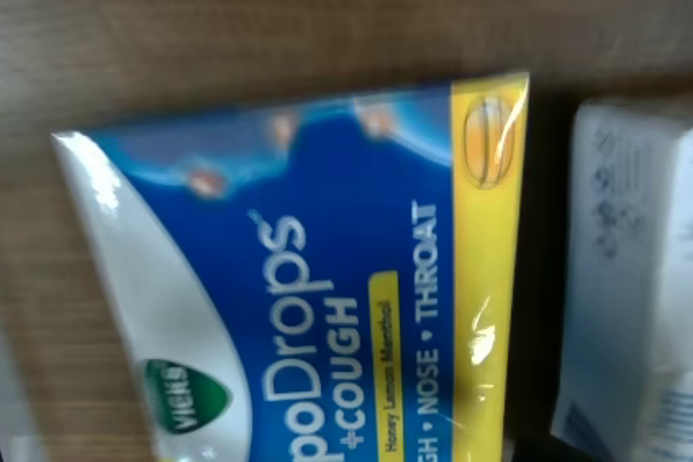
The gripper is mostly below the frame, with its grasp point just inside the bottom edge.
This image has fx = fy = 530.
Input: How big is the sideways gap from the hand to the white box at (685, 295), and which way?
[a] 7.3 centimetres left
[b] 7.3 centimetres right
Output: b
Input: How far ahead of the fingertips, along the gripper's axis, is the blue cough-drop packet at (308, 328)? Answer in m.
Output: 0.019 metres.
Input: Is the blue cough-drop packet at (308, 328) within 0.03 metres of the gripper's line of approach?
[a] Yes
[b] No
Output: a
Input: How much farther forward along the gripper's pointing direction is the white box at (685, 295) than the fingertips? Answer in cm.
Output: 1.0 centimetres.
